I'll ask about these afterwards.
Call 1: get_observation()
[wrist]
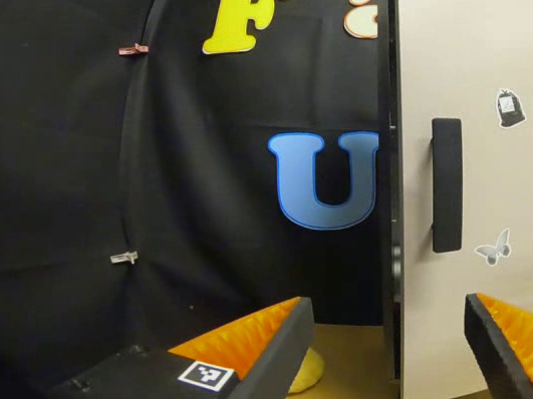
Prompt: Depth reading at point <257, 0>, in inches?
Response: 33

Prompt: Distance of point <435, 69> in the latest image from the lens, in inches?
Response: 10

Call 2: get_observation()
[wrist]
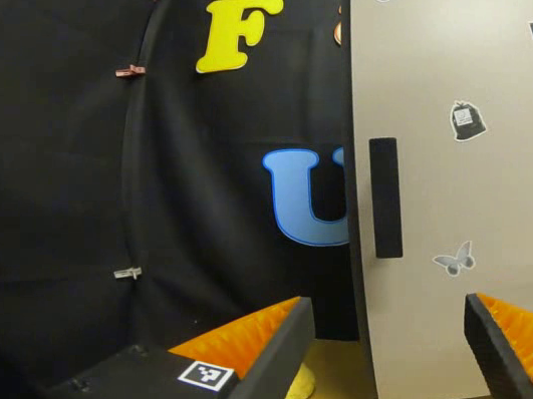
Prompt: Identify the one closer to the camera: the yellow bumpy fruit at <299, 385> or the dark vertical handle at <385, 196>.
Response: dark vertical handle

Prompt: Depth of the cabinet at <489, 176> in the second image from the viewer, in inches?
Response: 11

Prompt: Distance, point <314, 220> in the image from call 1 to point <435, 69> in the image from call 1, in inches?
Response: 24

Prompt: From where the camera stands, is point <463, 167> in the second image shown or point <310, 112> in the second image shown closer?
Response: point <463, 167> in the second image shown

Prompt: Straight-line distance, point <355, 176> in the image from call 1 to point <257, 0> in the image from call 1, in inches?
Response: 27

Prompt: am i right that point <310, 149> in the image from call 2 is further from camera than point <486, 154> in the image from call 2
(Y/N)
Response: Y

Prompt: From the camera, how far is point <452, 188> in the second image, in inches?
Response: 12

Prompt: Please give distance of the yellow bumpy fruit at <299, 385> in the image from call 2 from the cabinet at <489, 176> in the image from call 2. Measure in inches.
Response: 21

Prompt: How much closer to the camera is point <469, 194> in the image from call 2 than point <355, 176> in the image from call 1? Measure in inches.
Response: 19

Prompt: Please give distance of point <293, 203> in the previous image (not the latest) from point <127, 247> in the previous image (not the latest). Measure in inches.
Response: 21

